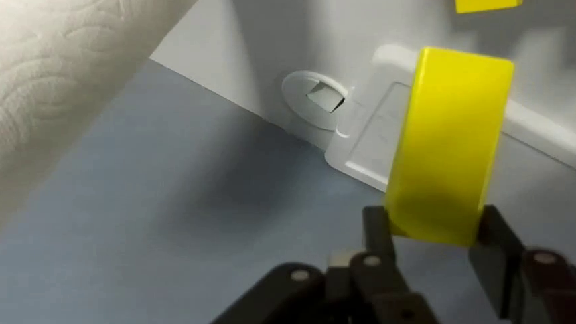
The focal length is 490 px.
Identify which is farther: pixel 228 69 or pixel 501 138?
pixel 228 69

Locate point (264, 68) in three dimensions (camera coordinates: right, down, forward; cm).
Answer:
(-2.2, -9.1, 48.8)

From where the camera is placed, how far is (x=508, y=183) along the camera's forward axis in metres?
0.44

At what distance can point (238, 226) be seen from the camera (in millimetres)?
503

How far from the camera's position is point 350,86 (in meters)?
0.45

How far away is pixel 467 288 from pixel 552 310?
0.46 metres

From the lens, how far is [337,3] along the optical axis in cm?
37.7

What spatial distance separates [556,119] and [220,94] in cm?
34.8

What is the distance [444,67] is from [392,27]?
0.766 ft

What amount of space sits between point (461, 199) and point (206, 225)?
0.37 metres

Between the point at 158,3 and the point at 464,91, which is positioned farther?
the point at 158,3

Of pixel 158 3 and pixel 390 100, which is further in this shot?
pixel 390 100

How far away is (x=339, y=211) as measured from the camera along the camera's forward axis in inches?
20.81

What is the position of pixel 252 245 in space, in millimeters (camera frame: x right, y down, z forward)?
(-35, 84, 496)

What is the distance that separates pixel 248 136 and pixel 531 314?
0.46 m

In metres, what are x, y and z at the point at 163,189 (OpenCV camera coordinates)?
(-0.123, 0.028, 0.507)

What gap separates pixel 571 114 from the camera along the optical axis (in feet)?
1.17

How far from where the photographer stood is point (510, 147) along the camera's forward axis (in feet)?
1.31

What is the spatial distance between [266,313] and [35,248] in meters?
0.42

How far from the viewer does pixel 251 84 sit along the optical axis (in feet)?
1.70

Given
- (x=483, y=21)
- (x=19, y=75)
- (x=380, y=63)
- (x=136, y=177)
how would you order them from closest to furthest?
(x=19, y=75) → (x=483, y=21) → (x=380, y=63) → (x=136, y=177)

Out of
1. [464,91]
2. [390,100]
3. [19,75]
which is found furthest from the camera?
[390,100]

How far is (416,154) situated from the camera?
154 millimetres
